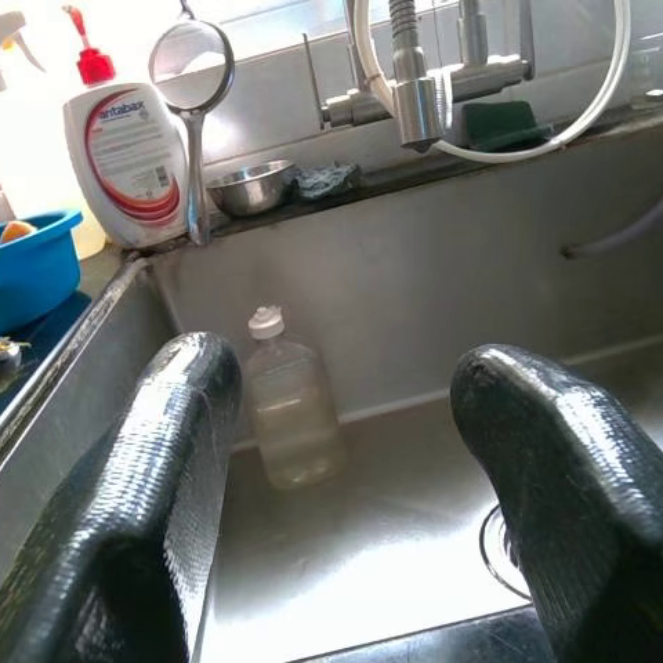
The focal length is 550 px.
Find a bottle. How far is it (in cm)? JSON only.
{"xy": [292, 404], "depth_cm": 50.0}
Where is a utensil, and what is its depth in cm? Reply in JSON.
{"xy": [254, 189], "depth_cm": 48.5}
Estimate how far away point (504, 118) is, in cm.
51.6
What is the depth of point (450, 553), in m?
0.424
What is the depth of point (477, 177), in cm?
50.6
